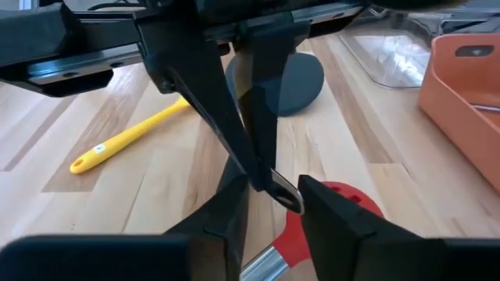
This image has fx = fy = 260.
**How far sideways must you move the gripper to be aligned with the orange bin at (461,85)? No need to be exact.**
Right 27 cm

